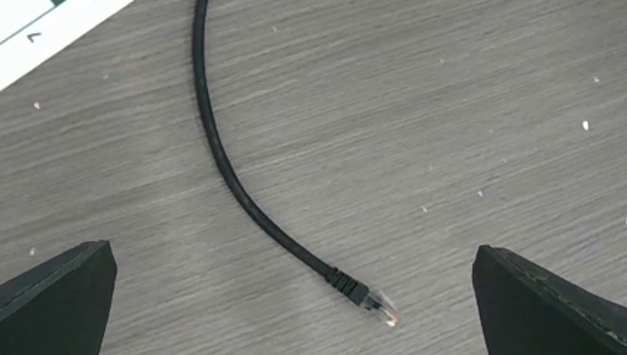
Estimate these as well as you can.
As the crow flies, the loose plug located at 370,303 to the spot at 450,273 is 1.9 inches.
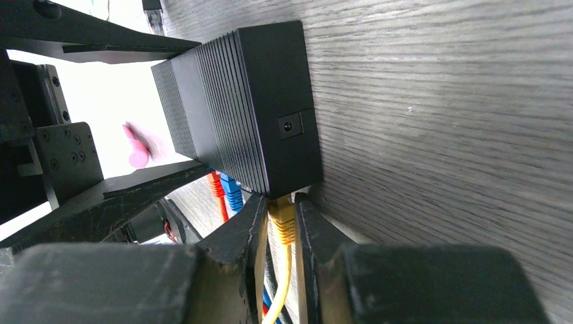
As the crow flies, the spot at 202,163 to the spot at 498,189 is 5.9 inches.
